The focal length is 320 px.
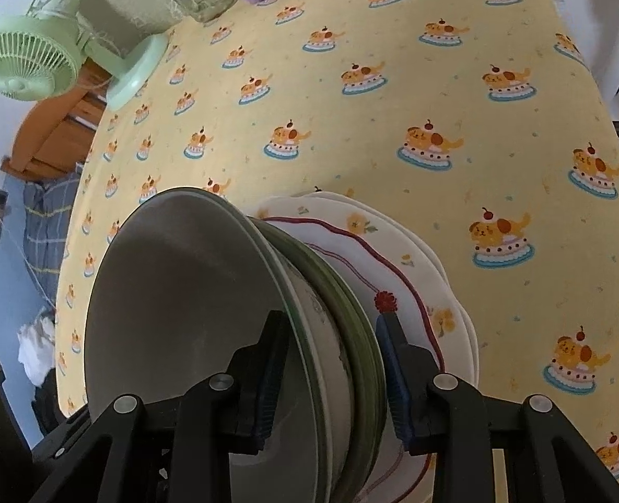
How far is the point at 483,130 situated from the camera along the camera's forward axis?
0.177m

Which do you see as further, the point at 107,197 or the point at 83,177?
the point at 83,177

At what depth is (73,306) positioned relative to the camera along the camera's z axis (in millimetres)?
388

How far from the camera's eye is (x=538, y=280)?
14.5 centimetres

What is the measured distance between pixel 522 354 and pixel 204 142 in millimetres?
321

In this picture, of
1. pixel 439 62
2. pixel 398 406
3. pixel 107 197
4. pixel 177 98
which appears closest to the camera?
pixel 398 406

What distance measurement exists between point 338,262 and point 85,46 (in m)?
0.564

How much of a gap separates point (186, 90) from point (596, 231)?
43.8 cm

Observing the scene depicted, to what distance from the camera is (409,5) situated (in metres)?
0.225

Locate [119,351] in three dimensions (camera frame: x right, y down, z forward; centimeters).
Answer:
(-8.8, 4.6, 12.5)

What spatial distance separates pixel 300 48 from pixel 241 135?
0.107 meters

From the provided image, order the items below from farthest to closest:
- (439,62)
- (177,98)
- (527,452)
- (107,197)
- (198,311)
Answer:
(107,197) → (177,98) → (439,62) → (198,311) → (527,452)

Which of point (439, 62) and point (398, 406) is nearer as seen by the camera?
point (398, 406)

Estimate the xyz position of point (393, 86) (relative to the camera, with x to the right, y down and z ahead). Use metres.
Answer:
(0.062, -0.125, 0.215)

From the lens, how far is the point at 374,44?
0.760 ft

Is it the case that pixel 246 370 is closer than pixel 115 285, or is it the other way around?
pixel 246 370

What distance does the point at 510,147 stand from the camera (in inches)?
6.55

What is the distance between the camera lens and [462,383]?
0.074 metres

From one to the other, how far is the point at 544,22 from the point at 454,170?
0.578ft

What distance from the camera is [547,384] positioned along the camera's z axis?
0.426 ft

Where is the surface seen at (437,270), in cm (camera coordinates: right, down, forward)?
(5.8, 0.9, 13.9)

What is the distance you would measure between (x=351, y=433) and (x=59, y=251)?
3.882ft

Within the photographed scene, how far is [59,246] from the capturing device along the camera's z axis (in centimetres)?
87.2
